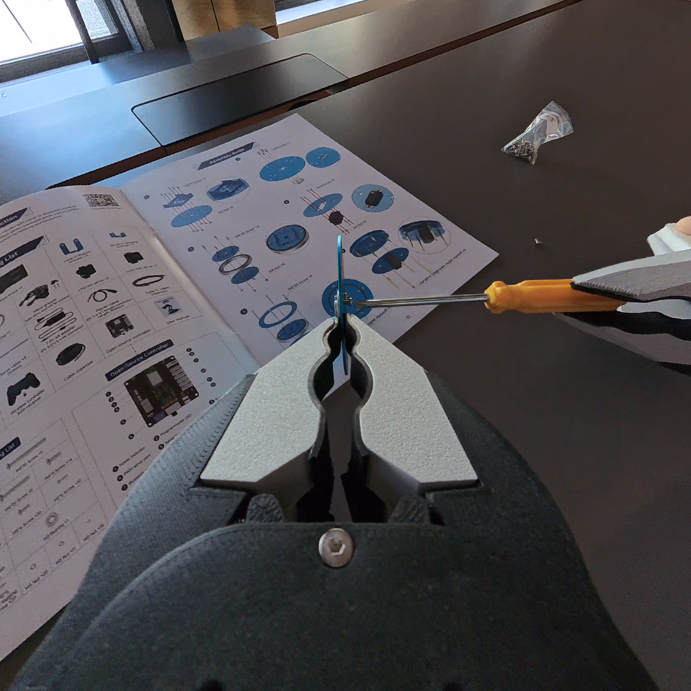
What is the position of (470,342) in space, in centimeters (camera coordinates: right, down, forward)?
(9.0, -0.2, 20.9)

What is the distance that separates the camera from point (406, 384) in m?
0.091

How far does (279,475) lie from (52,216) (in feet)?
0.995

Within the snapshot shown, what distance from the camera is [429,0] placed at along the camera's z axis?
516 millimetres

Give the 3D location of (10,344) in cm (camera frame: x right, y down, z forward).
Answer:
(-21.5, -0.1, 18.7)

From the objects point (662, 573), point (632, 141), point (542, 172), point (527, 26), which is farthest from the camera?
point (527, 26)

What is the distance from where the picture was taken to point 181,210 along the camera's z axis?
0.263m

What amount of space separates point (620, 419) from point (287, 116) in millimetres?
427

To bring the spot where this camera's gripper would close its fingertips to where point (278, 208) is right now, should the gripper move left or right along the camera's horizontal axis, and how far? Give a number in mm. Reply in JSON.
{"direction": "left", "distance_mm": 61}

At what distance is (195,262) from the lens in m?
0.236

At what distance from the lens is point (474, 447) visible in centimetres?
7.2

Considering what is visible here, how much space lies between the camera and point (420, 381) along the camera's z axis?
0.302ft

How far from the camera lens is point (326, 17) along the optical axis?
2.673 metres

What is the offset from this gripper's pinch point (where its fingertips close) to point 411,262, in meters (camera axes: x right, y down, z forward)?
(0.056, -0.055, 0.090)

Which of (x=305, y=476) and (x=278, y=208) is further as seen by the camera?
(x=278, y=208)

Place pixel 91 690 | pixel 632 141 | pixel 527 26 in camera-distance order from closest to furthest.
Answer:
pixel 91 690, pixel 632 141, pixel 527 26

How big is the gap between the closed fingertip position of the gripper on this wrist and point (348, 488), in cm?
9.6

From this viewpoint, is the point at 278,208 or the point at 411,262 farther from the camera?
the point at 278,208

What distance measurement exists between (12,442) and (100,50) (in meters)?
3.521

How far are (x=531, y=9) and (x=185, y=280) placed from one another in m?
0.744

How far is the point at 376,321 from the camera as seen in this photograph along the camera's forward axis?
0.216 m

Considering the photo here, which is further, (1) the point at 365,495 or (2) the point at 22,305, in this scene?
(2) the point at 22,305

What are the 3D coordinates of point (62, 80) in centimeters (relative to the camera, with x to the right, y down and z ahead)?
(-116.6, -109.1, 119.3)

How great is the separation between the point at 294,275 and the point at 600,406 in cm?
23.3

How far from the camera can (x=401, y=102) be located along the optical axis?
0.358 meters

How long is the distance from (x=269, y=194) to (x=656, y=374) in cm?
34.0

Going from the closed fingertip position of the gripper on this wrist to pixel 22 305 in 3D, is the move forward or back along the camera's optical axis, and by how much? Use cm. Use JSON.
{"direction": "forward", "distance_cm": 4.4}
